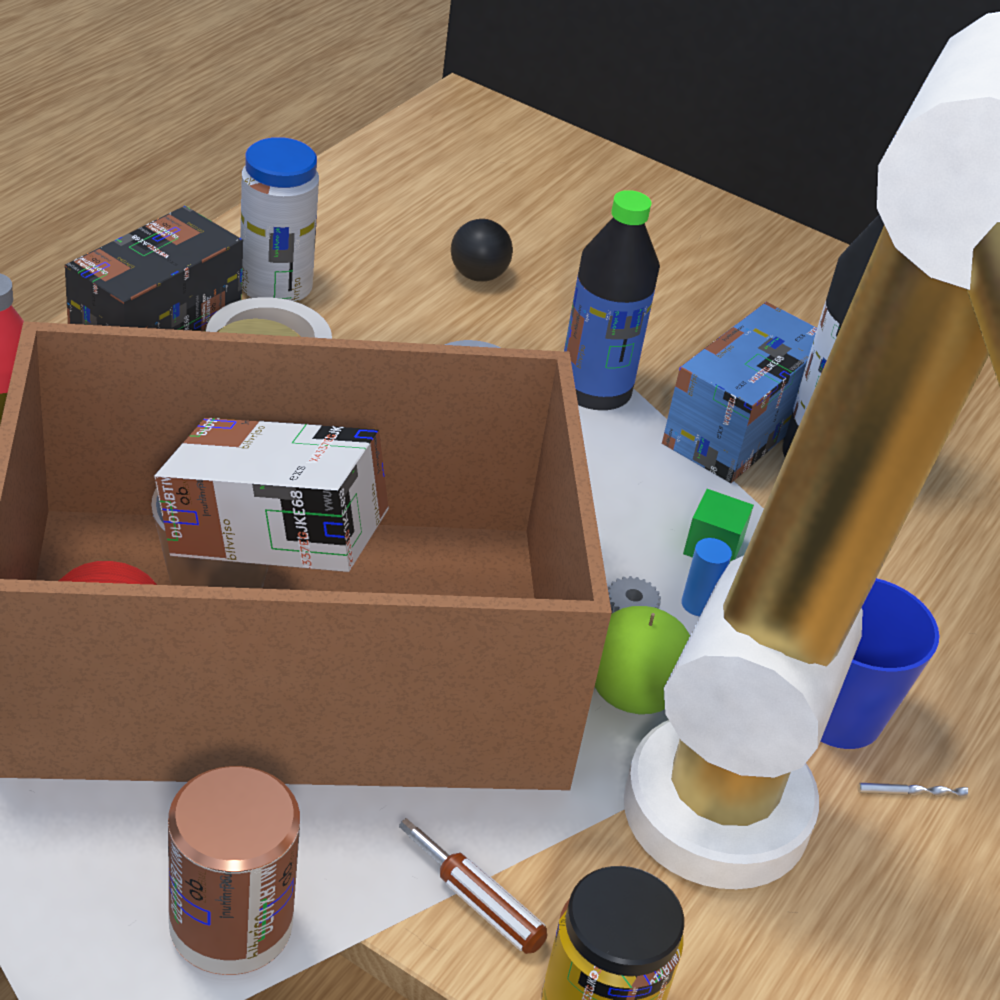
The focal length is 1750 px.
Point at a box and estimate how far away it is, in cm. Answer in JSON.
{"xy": [273, 493], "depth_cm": 111.8}
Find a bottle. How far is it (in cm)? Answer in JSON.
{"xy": [612, 305], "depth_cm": 140.8}
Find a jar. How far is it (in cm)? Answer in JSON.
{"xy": [279, 219], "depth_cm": 146.9}
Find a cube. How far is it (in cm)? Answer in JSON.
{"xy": [719, 522], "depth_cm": 133.2}
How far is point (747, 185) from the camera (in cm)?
175.5
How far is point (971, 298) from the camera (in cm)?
81.1
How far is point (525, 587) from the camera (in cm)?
130.5
